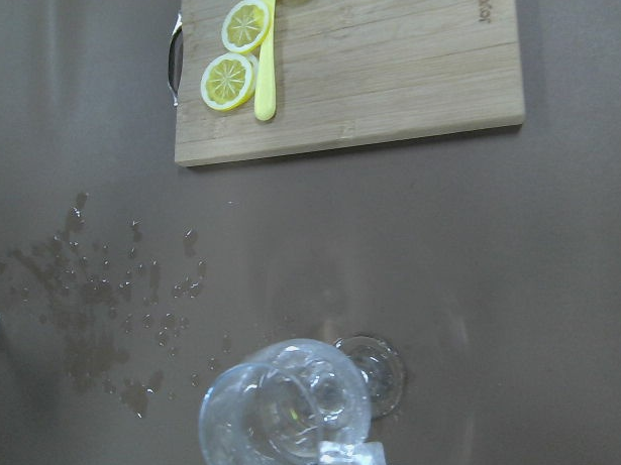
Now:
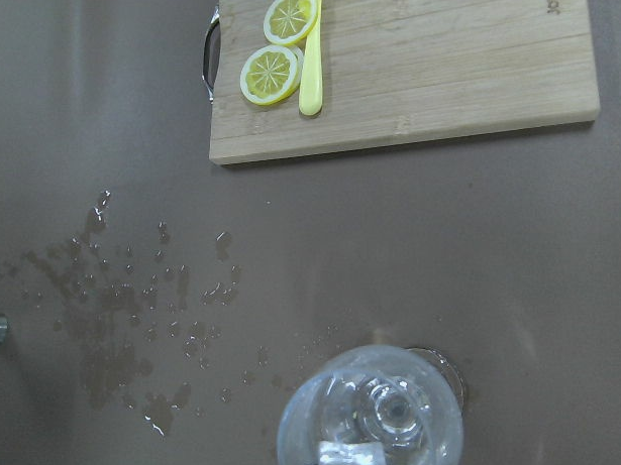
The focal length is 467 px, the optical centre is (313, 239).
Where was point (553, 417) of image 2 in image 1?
[479, 396]
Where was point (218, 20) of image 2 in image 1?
[181, 28]
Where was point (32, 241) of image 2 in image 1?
[17, 240]
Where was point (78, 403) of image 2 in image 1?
[64, 389]
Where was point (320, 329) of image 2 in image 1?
[277, 319]
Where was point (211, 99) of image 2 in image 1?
[176, 104]
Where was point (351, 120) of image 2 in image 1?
[302, 125]
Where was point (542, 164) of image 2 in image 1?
[474, 166]
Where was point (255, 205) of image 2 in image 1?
[219, 204]
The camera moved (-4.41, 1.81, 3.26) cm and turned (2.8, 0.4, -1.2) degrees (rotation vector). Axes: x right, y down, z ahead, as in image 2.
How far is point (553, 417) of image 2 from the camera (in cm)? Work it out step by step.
Match in image 1: (479, 396)
Lens distortion: small
With the camera's turn undone = (479, 396) rotated by (-2.8, -0.4, 1.2) degrees = (475, 425)
Parallax in x = 475 − 553 = -78 px
Pixels from centre = 475 − 313 = 162 px
Depth = (focal length × move right − pixels from centre × move ahead) ÷ parallax = (467 × (-4.41) − 162 × 3.26) ÷ (-78) = (-2059.47 − 528.12) ÷ (-78) = -2587.59 ÷ (-78) = 33.2 cm
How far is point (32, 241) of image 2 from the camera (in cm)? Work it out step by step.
Match in image 1: (17, 240)
Lens distortion: small
With the camera's turn undone = (17, 240) rotated by (-2.8, -0.4, 1.2) degrees = (12, 257)
Parallax in x = 12 − 32 = -20 px
Pixels from centre = 12 − 313 = -301 px
Depth = (focal length × move right − pixels from centre × move ahead) ÷ parallax = (467 × (-4.41) − (-301) × 3.26) ÷ (-20) = (-2059.47 − (-981.26)) ÷ (-20) = -1078.21 ÷ (-20) = 53.9 cm
